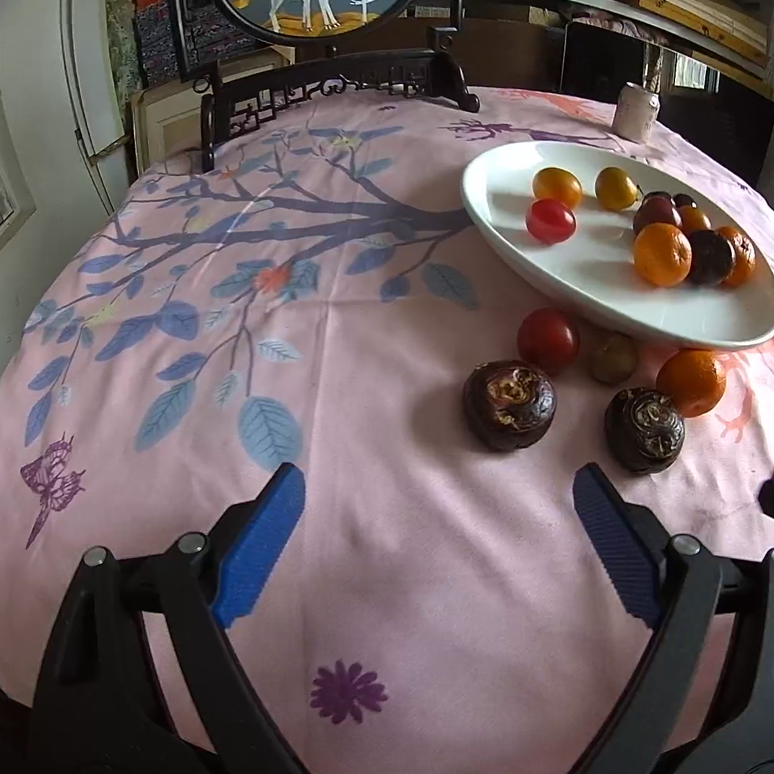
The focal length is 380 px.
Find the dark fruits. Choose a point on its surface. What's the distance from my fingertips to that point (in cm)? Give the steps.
Where the fingertips would meet: pixel (436, 461), depth ~ 13.1 cm
Dark fruits: pixel (509, 404), depth ~ 14.9 cm
Ahead = object depth - fingertip depth = 14.9 - 13.1 = 1.8 cm
Right of the fingertips ~ 2.9 cm
Down from the fingertips ~ -1.8 cm
Straight-line distance = sqrt(ahead**2 + right**2 + down**2) = sqrt(1.8**2 + 2.9**2 + (-1.8)**2) = 3.9 cm
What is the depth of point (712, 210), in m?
0.26
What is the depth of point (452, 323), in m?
0.20
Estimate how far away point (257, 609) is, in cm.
10.8
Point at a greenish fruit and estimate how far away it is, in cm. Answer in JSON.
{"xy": [613, 357], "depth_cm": 16.9}
